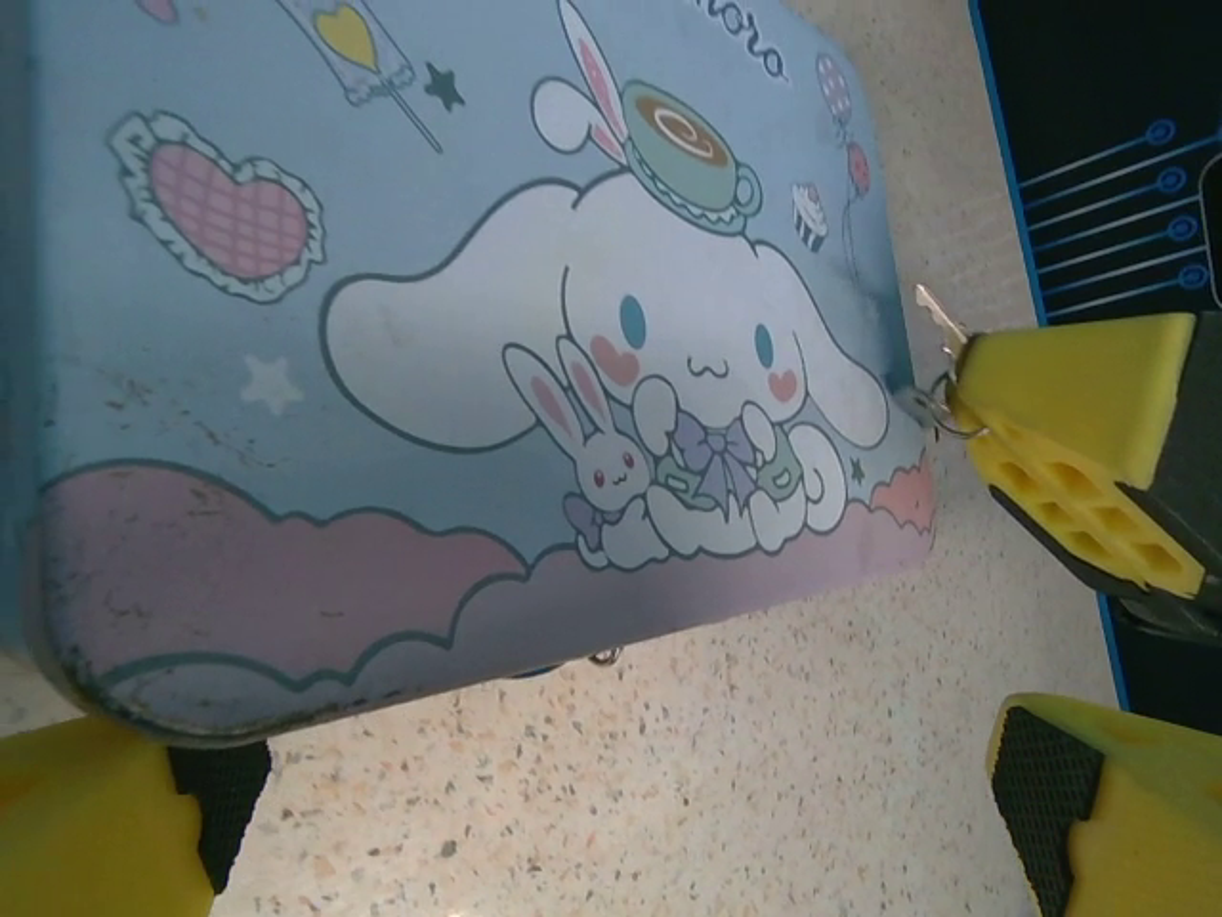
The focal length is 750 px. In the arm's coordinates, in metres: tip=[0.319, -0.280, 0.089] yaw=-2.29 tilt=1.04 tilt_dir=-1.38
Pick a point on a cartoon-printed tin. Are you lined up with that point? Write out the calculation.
Cartoon-printed tin: pixel (455, 344)
Spot straight below the gripper: (338, 707)
Offset right in the image ~ -0.028 m (measured parallel to the ground, though from here the point appears right of the landing spot)
Offset up in the image ~ 0.043 m
Image right, in the arm's axes = (cos(yaw), sin(yaw)) = (cos(-2.29), sin(-2.29)) = (-0.659, -0.752)
Image up, in the arm's axes = (-sin(yaw), cos(yaw)) = (0.752, -0.659)
Move = offset right * image right + offset up * image up = -0.028 * (-0.659, -0.752) + 0.043 * (0.752, -0.659) = (0.051, -0.007) m
Goal = tip + move = (0.319, -0.280) + (0.051, -0.007) = (0.370, -0.287) m
Distance to move = sqrt(0.051**2 + (-0.007)**2) = 0.051 m
Lined up (within 0.02 m)? 0.051 >= 0.02, so no
